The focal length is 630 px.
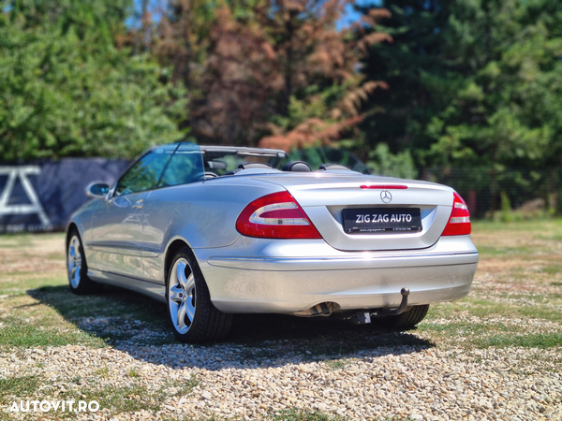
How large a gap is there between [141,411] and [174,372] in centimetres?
65

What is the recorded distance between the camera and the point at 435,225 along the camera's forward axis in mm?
4422

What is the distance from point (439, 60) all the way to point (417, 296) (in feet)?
82.8

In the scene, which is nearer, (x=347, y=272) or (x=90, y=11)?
(x=347, y=272)

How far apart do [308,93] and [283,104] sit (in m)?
1.23

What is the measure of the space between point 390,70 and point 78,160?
16207mm

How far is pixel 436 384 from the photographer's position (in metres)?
3.69

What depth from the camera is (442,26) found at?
29.2 metres

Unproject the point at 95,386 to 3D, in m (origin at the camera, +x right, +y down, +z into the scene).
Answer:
(-1.07, 1.01, 3.64)

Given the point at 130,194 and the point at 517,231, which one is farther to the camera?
the point at 517,231

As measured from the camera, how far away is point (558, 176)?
24.3 m

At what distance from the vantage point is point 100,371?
154 inches

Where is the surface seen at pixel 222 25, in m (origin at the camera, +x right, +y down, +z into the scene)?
(-2.77, -8.74, 29.97)

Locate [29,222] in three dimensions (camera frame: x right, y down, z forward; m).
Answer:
(-7.26, 0.34, 18.30)

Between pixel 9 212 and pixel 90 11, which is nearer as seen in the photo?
pixel 9 212

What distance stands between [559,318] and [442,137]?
21.1 metres

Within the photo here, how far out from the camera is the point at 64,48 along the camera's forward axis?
2312 cm

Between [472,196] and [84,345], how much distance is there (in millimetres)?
20448

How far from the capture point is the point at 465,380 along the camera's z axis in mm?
3738

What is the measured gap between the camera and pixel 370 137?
31188mm

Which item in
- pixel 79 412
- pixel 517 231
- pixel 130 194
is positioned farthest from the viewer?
pixel 517 231

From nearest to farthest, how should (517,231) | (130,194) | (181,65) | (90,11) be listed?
1. (130,194)
2. (517,231)
3. (181,65)
4. (90,11)

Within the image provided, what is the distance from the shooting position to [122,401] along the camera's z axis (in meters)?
3.40
